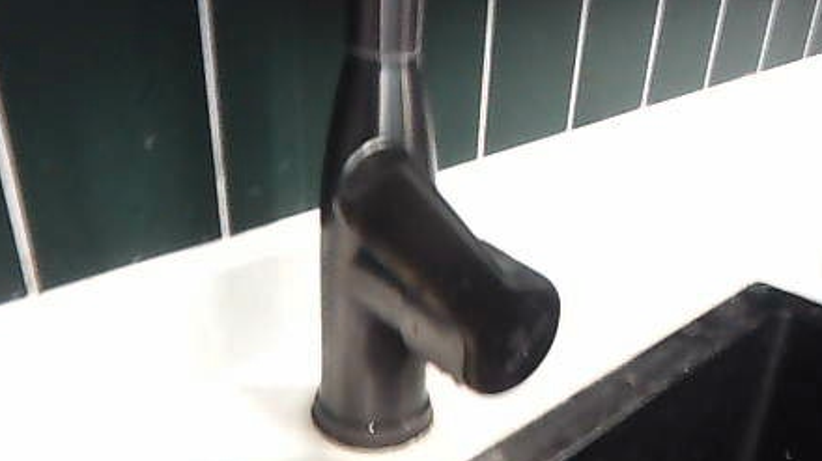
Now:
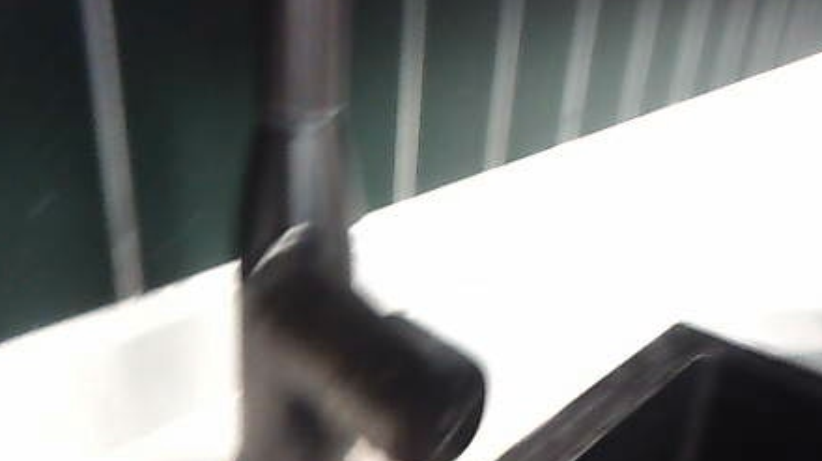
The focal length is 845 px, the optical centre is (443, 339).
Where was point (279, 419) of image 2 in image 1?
[360, 341]
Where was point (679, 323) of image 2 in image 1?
[755, 283]
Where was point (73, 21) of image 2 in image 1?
out of view
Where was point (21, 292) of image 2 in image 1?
[129, 222]
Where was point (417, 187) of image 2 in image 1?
[493, 146]
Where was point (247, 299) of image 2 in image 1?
[331, 222]
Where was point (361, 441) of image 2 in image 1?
[435, 362]
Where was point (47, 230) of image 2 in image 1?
[153, 166]
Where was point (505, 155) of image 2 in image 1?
[577, 119]
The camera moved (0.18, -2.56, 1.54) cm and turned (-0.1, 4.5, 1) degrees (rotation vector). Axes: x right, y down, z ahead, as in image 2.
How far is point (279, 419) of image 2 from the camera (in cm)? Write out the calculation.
Same point in image 1: (360, 341)
Lens distortion: small
Corrected for the turn = (360, 341) rotated by (0.1, -4.5, -1) degrees = (292, 342)
Parallax in y = 342 - 419 = -77 px
Pixels from centre = 342 - 339 = 3 px
Depth = (focal length * move down - pixels from centre * move ahead) / parallax = (845 * (-2.56) - 3 * 1.54) / (-77) = (-2163.2 - 4.62) / (-77) = -2167.82 / (-77) = 28.2 cm
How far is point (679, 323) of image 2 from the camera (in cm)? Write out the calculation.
Same point in image 1: (755, 283)
Lens distortion: small
Corrected for the turn = (755, 283) rotated by (0.1, -4.5, -1) degrees = (681, 278)
Parallax in y = 278 - 323 = -45 px
Pixels from centre = 278 - 339 = -61 px
Depth = (focal length * move down - pixels from centre * move ahead) / parallax = (845 * (-2.56) - (-61) * 1.54) / (-45) = (-2163.2 - (-93.94)) / (-45) = -2069.26 / (-45) = 46.0 cm
